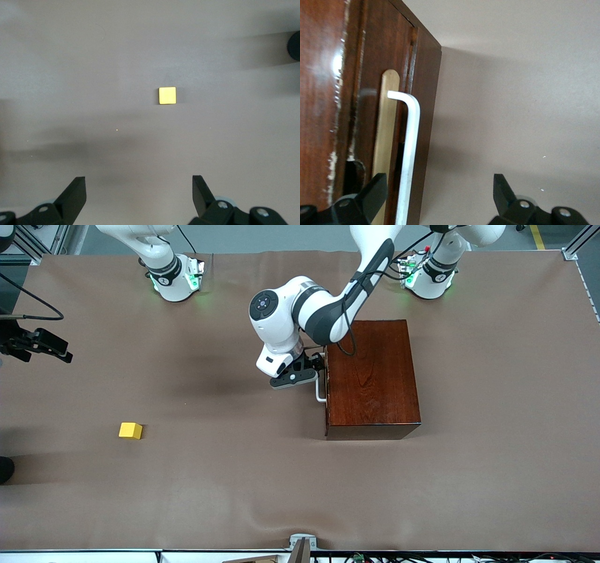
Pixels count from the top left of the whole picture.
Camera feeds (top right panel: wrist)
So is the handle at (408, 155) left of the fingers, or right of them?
The handle at (408, 155)? left.
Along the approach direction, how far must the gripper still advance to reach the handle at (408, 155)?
Roughly 1.3 cm ahead of the tips.
